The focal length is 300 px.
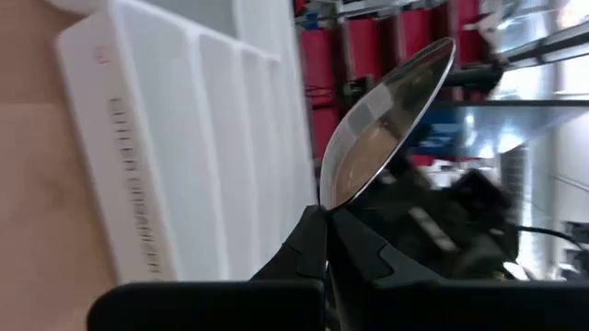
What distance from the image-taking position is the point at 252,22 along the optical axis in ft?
1.07

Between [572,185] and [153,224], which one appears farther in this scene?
[572,185]

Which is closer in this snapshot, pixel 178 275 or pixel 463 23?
pixel 178 275

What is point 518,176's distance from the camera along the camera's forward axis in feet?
8.76

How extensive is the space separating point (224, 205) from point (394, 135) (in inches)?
7.66

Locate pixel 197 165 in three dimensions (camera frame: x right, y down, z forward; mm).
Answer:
(-74, -2, 222)

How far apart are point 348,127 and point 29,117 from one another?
0.13 m

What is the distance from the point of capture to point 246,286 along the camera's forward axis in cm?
3.4

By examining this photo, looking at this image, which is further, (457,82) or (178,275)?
(457,82)

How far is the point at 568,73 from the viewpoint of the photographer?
2.29 metres

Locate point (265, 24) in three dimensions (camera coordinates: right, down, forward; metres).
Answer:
(-0.036, -0.165, 0.339)

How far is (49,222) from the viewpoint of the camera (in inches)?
5.05

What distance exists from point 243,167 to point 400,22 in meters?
1.77

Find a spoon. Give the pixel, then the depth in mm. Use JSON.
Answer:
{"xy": [382, 128], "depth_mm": 99}

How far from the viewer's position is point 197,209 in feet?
0.72

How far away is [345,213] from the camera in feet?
0.31

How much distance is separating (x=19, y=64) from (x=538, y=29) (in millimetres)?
3273

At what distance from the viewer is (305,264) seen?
0.207 feet
